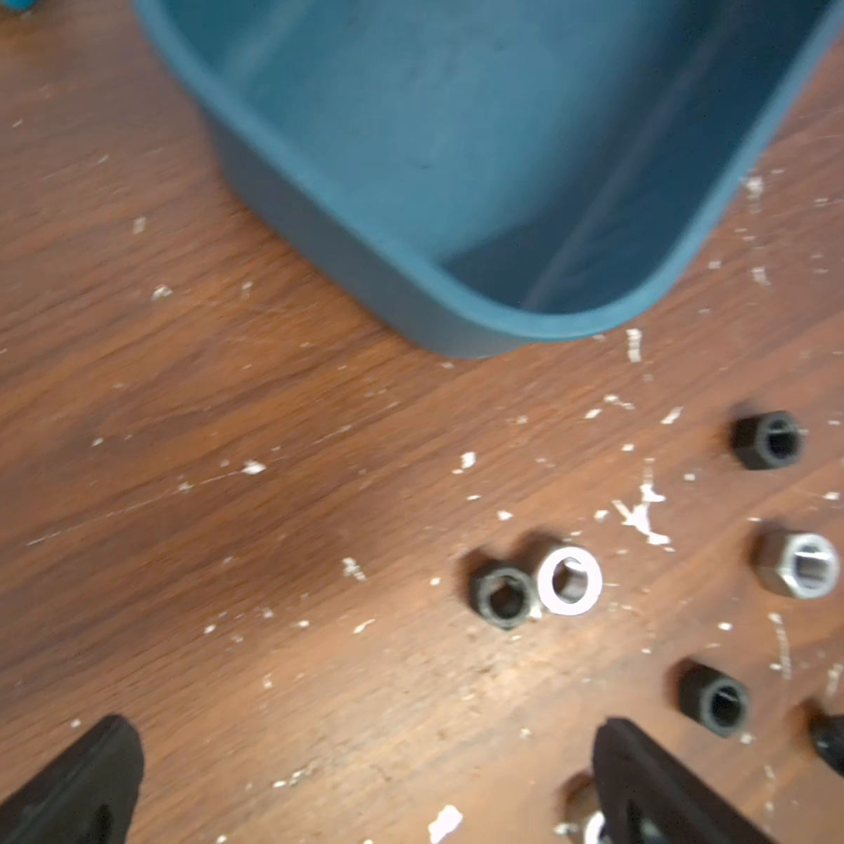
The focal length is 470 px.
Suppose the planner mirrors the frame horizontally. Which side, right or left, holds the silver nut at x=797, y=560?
Left.

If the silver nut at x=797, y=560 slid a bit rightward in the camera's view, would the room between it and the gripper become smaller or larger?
Larger.

